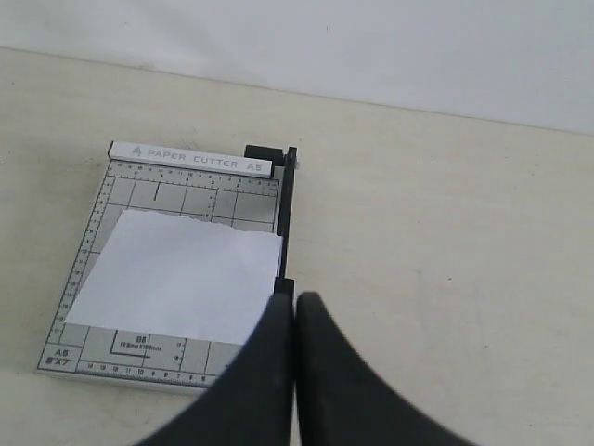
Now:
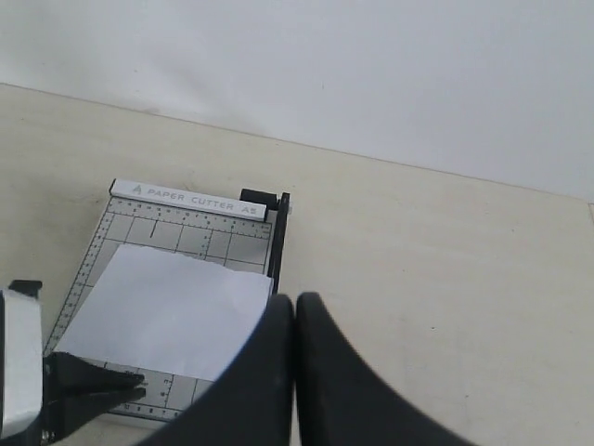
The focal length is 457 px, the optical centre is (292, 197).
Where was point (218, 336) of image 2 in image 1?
[229, 298]
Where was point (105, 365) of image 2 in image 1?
[116, 333]
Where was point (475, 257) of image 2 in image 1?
[494, 204]
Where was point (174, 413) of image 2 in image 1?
[189, 375]
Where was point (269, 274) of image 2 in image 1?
[279, 232]
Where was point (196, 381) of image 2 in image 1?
[209, 344]
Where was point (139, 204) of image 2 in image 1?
[140, 166]
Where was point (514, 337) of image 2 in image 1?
[536, 285]
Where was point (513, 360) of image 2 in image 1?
[535, 308]
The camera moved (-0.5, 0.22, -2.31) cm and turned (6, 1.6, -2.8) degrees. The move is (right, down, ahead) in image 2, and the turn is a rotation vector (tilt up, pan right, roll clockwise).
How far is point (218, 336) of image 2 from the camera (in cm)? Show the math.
Match in image 1: (229, 298)
Lens distortion: small
With the camera's turn undone = (229, 298) rotated by (-6, -1.6, 2.8) degrees = (208, 346)
Parallax in x = 208 − 218 = -10 px
Pixels from centre = 208 − 292 = -84 px
Depth = (focal length × move right − pixels from centre × move ahead) / parallax = (457 × (-0.5) − (-84) × (-2.31)) / (-10) = (-228.5 − 194.04) / (-10) = -422.54 / (-10) = 42.3 cm
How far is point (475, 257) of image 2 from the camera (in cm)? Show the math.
Match in image 1: (494, 204)
Lens distortion: small
With the camera's turn undone = (494, 204) rotated by (-6, -1.6, 2.8) degrees = (479, 261)
Parallax in x = 479 − 475 = 4 px, too small to triangulate
Estimated depth ≈ 54.1 cm
